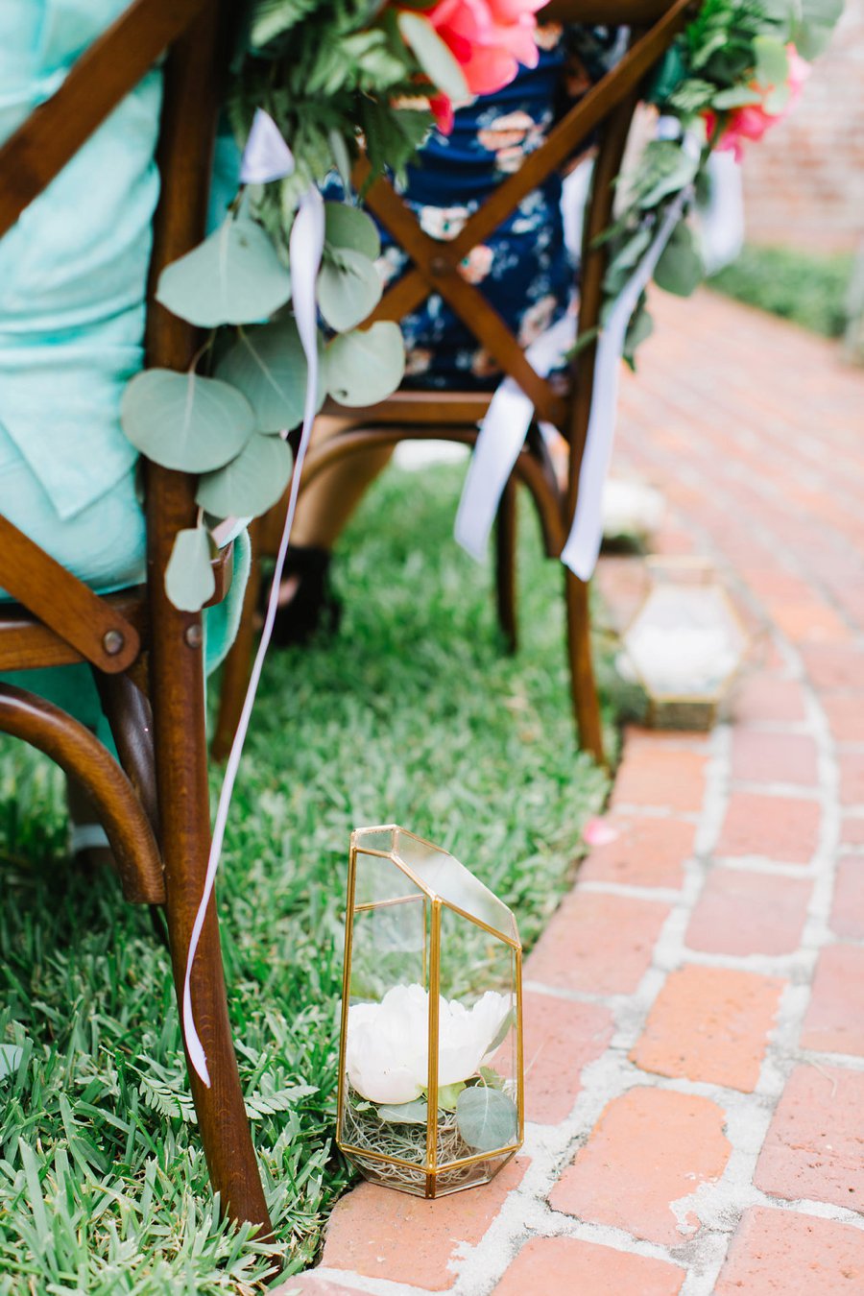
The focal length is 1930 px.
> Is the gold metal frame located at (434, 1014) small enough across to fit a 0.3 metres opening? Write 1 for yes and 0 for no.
1
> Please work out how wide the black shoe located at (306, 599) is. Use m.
That'd be about 0.09 metres.
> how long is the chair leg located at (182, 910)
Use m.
It's about 0.39 metres long.
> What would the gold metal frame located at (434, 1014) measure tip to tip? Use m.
Roughly 0.24 metres.
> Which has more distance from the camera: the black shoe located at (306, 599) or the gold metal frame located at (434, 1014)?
The more distant is the black shoe.
